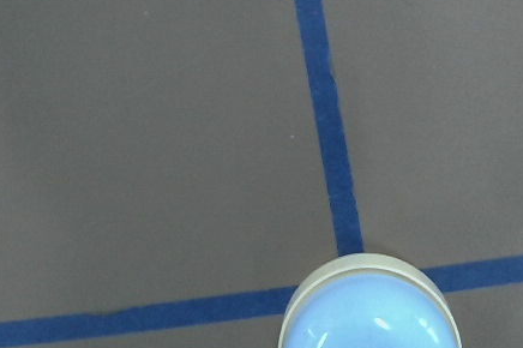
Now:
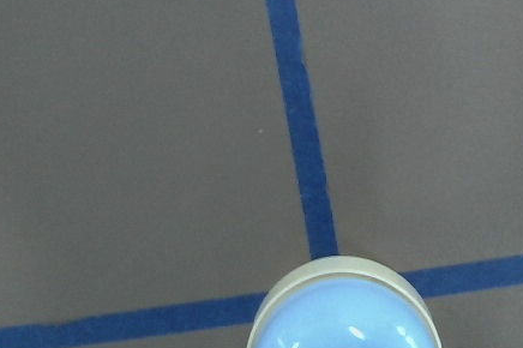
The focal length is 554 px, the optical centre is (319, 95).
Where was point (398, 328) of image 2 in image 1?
[420, 320]
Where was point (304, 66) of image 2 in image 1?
[332, 77]
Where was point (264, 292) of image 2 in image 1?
[295, 285]
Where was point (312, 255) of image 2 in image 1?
[339, 251]
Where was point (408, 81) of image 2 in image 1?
[429, 91]
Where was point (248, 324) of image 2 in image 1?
[281, 315]
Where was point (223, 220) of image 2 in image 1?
[257, 218]
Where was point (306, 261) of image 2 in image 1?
[334, 257]
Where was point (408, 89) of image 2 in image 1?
[429, 98]
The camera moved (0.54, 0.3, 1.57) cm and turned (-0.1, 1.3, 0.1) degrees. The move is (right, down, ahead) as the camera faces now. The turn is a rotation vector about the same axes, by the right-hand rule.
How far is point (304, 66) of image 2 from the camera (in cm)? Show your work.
Match in image 1: (332, 77)
Lens distortion: small
Without the rotation = (332, 77) rotated by (0.1, -1.3, -0.1) degrees = (319, 76)
Parallax in x = 319 − 304 = 15 px
Pixels from centre = 319 − 319 = 0 px
Depth = (focal length × move right − pixels from centre × move ahead) ÷ parallax = (554 × 0.54 − 0 × 1.57) ÷ 15 = (299.16 − 0) ÷ 15 = 299.16 ÷ 15 = 19.9 cm
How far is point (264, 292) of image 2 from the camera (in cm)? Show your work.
Match in image 1: (295, 285)
Lens distortion: small
Without the rotation = (295, 285) rotated by (0.1, -1.3, -0.1) degrees = (283, 284)
Parallax in x = 283 − 264 = 19 px
Pixels from centre = 283 − 319 = -36 px
Depth = (focal length × move right − pixels from centre × move ahead) ÷ parallax = (554 × 0.54 − (-36) × 1.57) ÷ 19 = (299.16 − (-56.52)) ÷ 19 = 355.68 ÷ 19 = 18.7 cm
